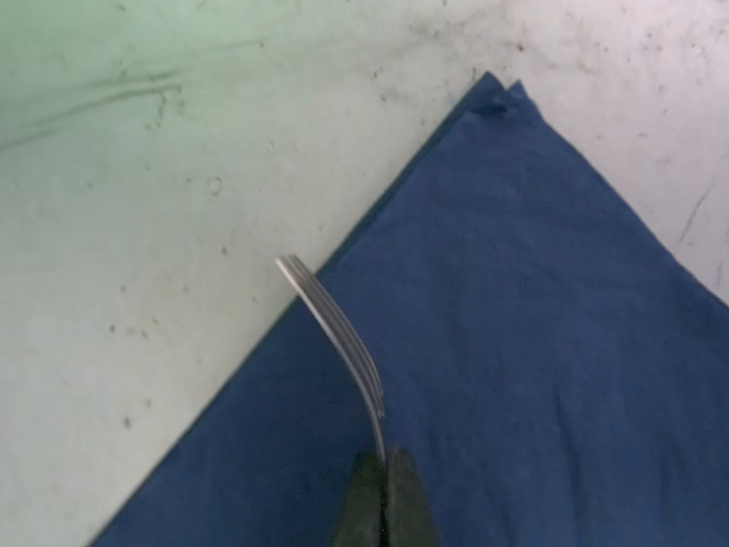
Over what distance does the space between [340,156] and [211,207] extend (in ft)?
0.120

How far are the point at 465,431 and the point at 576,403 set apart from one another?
1.30 inches

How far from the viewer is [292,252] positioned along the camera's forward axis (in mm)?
104

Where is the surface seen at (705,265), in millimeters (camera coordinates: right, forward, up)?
(107, 117, 3)

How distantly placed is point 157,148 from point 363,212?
0.183 ft

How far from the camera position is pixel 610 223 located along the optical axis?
0.364 feet

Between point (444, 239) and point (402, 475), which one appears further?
point (444, 239)

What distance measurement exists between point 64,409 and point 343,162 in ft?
0.295

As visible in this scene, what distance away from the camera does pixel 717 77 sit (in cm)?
11.8

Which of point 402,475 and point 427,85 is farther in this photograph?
point 427,85

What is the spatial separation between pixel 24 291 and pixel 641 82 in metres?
0.182

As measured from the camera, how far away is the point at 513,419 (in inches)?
4.24

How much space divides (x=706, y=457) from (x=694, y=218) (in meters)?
0.067

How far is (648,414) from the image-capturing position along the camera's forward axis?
11.1 cm

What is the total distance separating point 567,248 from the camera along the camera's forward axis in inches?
4.32

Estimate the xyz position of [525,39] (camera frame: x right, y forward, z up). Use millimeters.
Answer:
(49, 112, 67)

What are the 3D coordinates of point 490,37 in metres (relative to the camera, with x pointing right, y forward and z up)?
(0.038, 0.111, 0.066)

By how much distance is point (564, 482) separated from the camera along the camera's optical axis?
109 millimetres

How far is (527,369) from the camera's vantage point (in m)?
0.108

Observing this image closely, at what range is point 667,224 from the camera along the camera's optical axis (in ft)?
0.380
